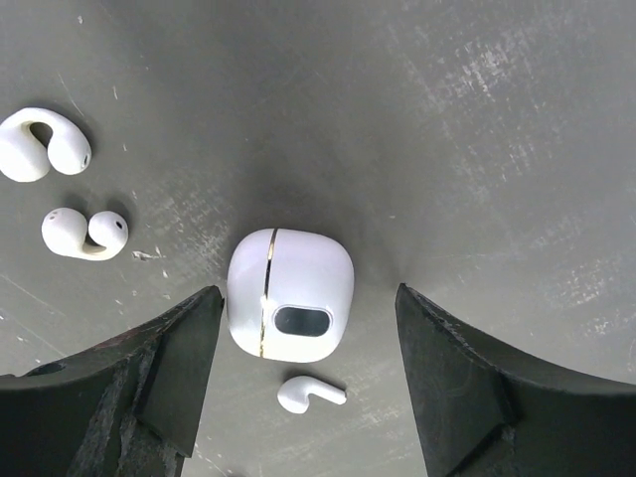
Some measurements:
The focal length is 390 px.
What is the distance between the camera and the seated earbud at 294,392?
(A) 176 mm
(B) 108 mm
(A) 176 mm

Where does the seated earbud at 294,392 sit laterally compared with the fingertips? No need to be exact.
left by 7 mm

Sideways move to line up with the charging case at 290,277, please. No need to be exact.
left by 5 mm

What's the distance to the charging case at 290,277 from the camera position?
(A) 91 mm
(B) 46 mm
(C) 65 mm
(D) 128 mm
(D) 128 mm

